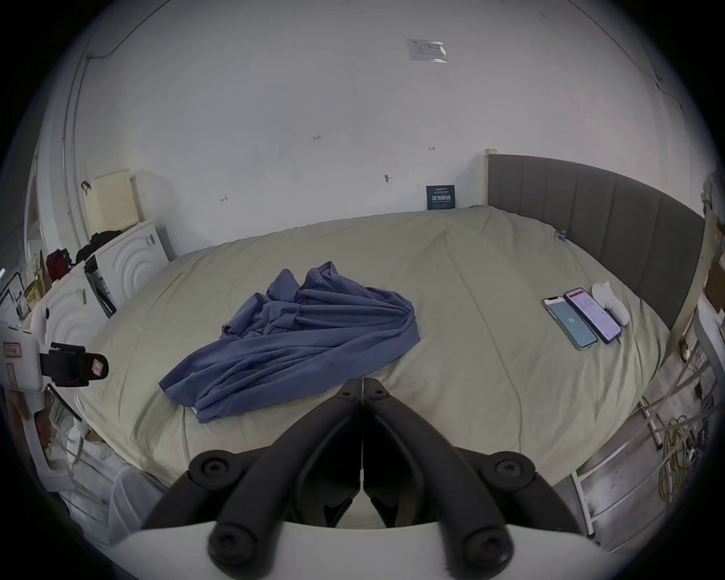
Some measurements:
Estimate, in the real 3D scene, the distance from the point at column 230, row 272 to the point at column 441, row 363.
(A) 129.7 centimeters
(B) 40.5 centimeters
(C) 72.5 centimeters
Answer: (C)
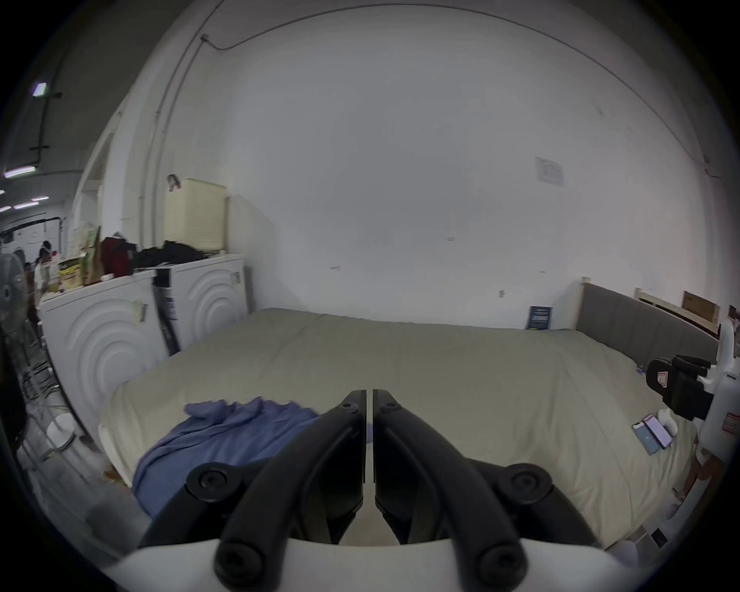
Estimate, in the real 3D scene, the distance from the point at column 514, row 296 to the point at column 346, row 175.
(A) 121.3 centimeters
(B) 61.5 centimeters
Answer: (A)
